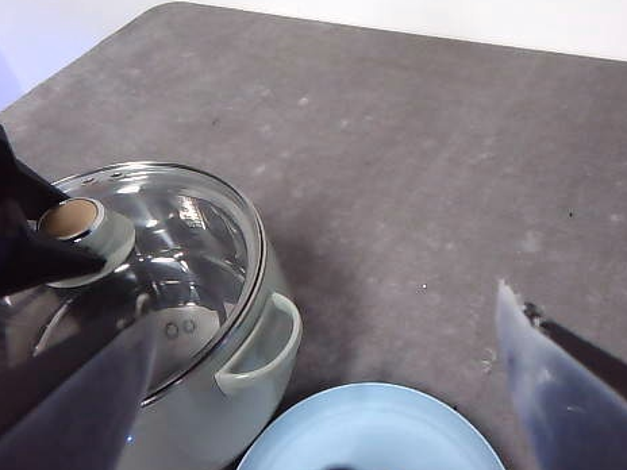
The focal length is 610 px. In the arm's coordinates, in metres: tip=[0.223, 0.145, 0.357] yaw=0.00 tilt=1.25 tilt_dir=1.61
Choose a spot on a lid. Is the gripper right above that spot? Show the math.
Lid: at (199, 239)
Going straight down, the gripper lands: below the image
Offset right in the image ≈ -0.143 m
Offset up in the image ≈ 0.309 m
Image right, in the arm's axes = (cos(yaw), sin(yaw)) = (cos(0.00), sin(0.00)) = (1.000, 0.000)
Image up, in the arm's axes = (-sin(yaw), cos(yaw)) = (0.000, 1.000)
Move = offset right * image right + offset up * image up = -0.143 * (1.000, 0.000) + 0.309 * (0.000, 1.000) = (-0.143, 0.309) m
Target = tip + move = (0.223, 0.145) + (-0.143, 0.309) = (0.080, 0.454) m
Distance to move = sqrt((-0.143)^2 + 0.309^2) = 0.340 m
Lined up (within 0.02 m)? 0.340 >= 0.02, so no
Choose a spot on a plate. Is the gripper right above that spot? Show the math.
Plate: at (293, 467)
Going straight down, the gripper lands: below the image
Offset right in the image ≈ -0.058 m
Offset up in the image ≈ 0.132 m
Image right, in the arm's axes = (cos(yaw), sin(yaw)) = (cos(0.00), sin(0.00)) = (1.000, 0.000)
Image up, in the arm's axes = (-sin(yaw), cos(yaw)) = (0.000, 1.000)
Move = offset right * image right + offset up * image up = -0.058 * (1.000, 0.000) + 0.132 * (0.000, 1.000) = (-0.058, 0.132) m
Target = tip + move = (0.223, 0.145) + (-0.058, 0.132) = (0.165, 0.277) m
Distance to move = sqrt((-0.058)^2 + 0.132^2) = 0.144 m
Lined up (within 0.02 m)? 0.144 >= 0.02, so no
